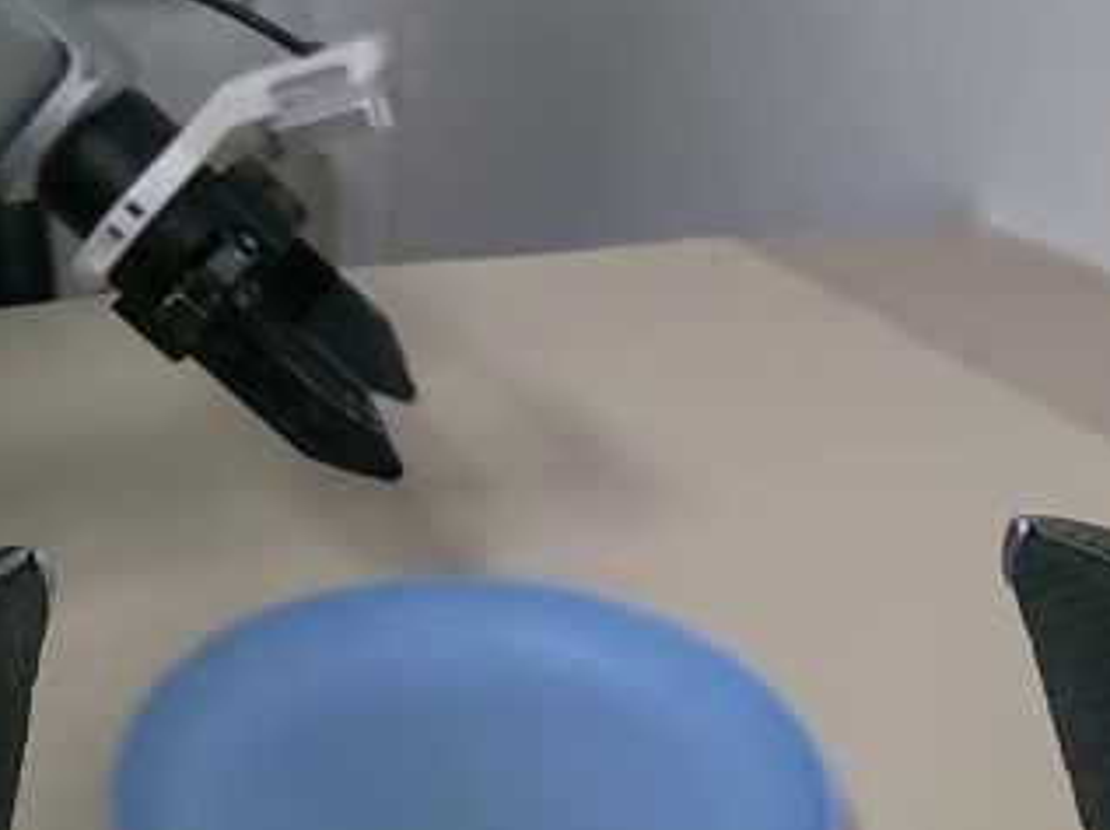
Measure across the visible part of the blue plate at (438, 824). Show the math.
True size ≈ 18.1 cm
Edges: (110, 824), (842, 824)
Size in the image = 842 − 110 = 732 px
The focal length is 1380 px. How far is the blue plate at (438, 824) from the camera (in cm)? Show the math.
Distance from the camera = focal length × true size ÷ size in the image = 1380 × 18.1 ÷ 732 = 34.1 cm
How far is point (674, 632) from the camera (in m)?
0.414
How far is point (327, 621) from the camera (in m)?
0.424
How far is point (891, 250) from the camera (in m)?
0.853
